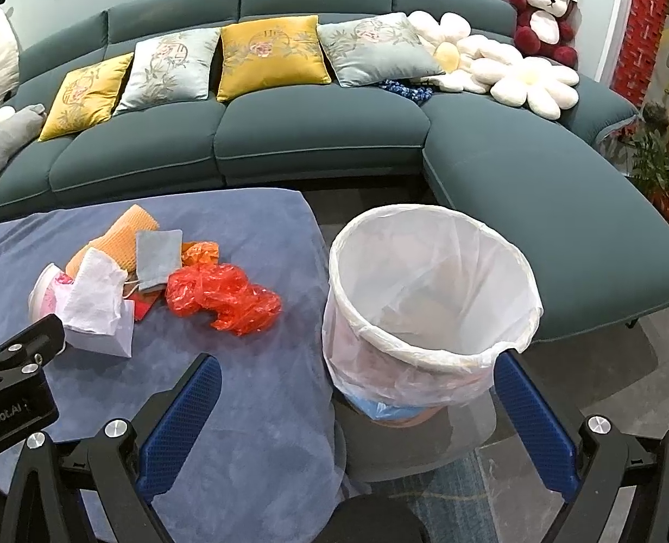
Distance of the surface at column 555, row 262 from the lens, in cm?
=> 57.9cm.
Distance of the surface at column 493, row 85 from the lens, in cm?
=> 119.1cm.
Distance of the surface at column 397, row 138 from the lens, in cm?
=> 101.6cm.
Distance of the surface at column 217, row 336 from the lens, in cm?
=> 40.2cm.
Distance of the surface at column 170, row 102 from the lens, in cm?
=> 108.6cm.
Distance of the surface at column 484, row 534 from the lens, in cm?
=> 53.6cm.
